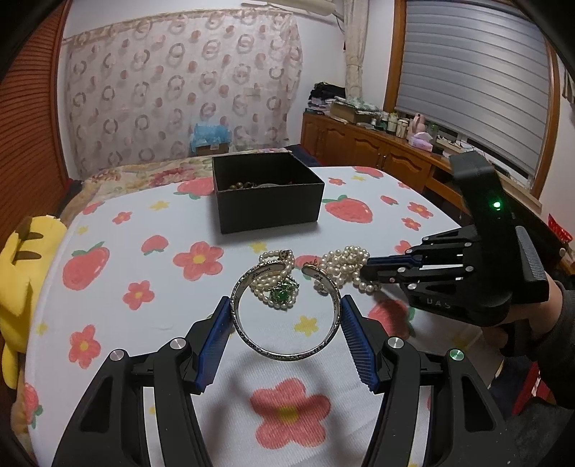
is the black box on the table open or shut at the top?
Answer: Open at the top
The wooden sideboard at (377, 158) is how far from the cloth at (341, 235) in feet? Round it.
Answer: 5 ft.
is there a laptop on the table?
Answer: No, there's no laptop on the table.
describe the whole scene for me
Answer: A white table covered in a strawberry and flower print fills most of the view, with a black box and some pale beaded strands on it. A black gripper with a round metal-rimmed ring reaches in from the bottom, and a hand at the right holds another black device. Behind are a patterned curtain, a cluttered wooden sideboard and a window with a grey slatted blind.
